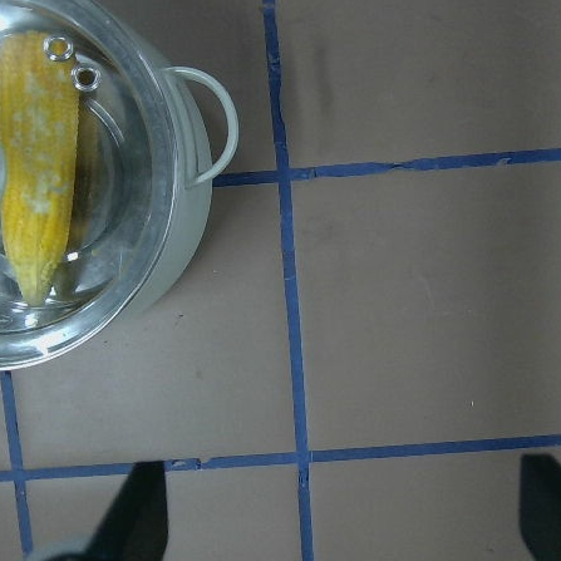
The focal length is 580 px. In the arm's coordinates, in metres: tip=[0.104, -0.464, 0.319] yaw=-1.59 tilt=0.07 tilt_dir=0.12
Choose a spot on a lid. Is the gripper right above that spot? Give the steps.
Lid: pixel (35, 146)
Spot straight below the gripper: (316, 314)
Error right in the picture ≈ -0.182 m
Error up in the picture ≈ 0.128 m
Picture right, in the arm's axes = (cos(yaw), sin(yaw)) = (cos(-1.59), sin(-1.59)) = (-0.019, -1.000)
Picture up, in the arm's axes = (-sin(yaw), cos(yaw)) = (1.000, -0.019)
Move = error right * picture right + error up * picture up = -0.182 * (-0.019, -1.000) + 0.128 * (1.000, -0.019) = (0.131, 0.180) m
New position = tip + move = (0.104, -0.464) + (0.131, 0.180) = (0.235, -0.284) m
Distance to move = sqrt(0.131^2 + 0.180^2) = 0.223 m
Lined up (within 0.02 m)? 0.223 >= 0.02, so no
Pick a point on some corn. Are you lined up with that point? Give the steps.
Corn: pixel (38, 97)
Spot straight below the gripper: (316, 314)
Error right in the picture ≈ -0.179 m
Error up in the picture ≈ 0.158 m
Picture right, in the arm's axes = (cos(yaw), sin(yaw)) = (cos(-1.59), sin(-1.59)) = (-0.019, -1.000)
Picture up, in the arm's axes = (-sin(yaw), cos(yaw)) = (1.000, -0.019)
Move = error right * picture right + error up * picture up = -0.179 * (-0.019, -1.000) + 0.158 * (1.000, -0.019) = (0.161, 0.176) m
New position = tip + move = (0.104, -0.464) + (0.161, 0.176) = (0.265, -0.288) m
Distance to move = sqrt(0.161^2 + 0.176^2) = 0.239 m
Lined up (within 0.02 m)? 0.239 >= 0.02, so no
